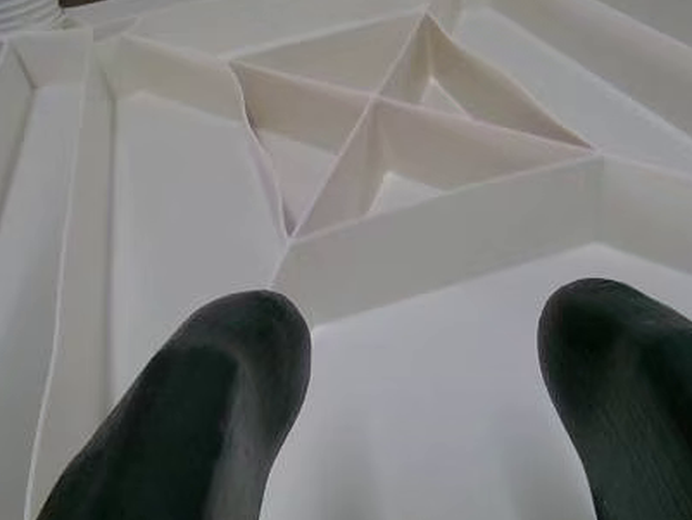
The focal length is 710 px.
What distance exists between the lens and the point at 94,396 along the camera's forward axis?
0.171m

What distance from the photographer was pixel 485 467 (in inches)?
5.47

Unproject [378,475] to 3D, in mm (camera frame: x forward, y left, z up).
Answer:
(142, -6, -43)

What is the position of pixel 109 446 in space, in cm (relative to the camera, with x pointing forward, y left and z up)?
(6.5, 2.2, -1.7)

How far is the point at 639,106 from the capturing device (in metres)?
0.261

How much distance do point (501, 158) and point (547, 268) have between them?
4.3cm

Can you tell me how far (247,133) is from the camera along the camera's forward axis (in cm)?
27.5

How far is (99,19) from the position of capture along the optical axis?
0.368 meters

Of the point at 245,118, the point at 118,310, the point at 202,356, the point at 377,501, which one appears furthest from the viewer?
the point at 245,118

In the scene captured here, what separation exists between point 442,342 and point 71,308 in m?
0.096

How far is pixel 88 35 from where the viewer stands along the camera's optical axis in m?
0.347

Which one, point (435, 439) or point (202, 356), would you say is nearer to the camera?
point (202, 356)

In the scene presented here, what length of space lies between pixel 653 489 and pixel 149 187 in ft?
0.716

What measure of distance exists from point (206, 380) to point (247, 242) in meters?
0.147

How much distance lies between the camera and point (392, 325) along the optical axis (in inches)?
7.08

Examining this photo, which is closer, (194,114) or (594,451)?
(594,451)

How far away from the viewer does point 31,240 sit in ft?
0.772

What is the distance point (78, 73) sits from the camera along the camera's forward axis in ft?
1.140

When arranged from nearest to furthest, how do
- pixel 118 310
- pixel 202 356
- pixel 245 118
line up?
pixel 202 356
pixel 118 310
pixel 245 118

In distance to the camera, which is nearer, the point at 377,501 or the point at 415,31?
the point at 377,501

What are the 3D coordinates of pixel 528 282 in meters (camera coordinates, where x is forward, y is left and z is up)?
(0.186, -0.048, -0.006)

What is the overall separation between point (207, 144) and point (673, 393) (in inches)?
9.22

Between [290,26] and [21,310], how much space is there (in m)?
0.206
